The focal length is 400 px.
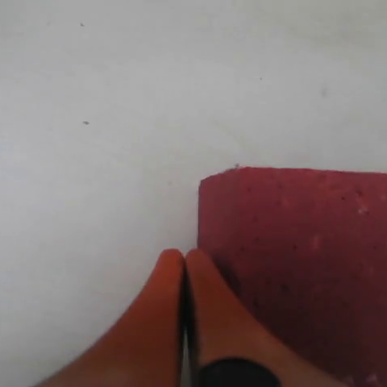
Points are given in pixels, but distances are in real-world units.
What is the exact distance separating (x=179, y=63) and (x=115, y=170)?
0.159ft

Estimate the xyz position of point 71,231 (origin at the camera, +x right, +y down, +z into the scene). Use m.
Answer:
(-0.043, 0.013, 0.139)

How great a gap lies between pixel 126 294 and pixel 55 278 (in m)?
0.025

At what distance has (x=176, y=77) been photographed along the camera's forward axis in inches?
5.97

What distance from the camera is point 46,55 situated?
0.460 feet

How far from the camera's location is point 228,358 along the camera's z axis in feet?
0.217

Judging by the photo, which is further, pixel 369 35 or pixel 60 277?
pixel 369 35

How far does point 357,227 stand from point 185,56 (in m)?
0.090

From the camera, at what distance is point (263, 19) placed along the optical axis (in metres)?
0.162

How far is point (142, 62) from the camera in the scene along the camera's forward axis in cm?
14.9

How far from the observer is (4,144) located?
13.5cm

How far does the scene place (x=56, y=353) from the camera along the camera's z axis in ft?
0.445

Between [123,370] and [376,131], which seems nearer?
[123,370]

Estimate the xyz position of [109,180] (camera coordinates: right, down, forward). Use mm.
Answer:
(-30, -5, 143)

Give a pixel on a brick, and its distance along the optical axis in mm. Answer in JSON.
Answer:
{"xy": [326, 267], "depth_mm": 104}

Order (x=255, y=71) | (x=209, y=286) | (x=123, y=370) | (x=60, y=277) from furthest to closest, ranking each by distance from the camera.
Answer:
(x=255, y=71)
(x=60, y=277)
(x=209, y=286)
(x=123, y=370)

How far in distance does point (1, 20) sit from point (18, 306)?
0.099m

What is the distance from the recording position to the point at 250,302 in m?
0.102
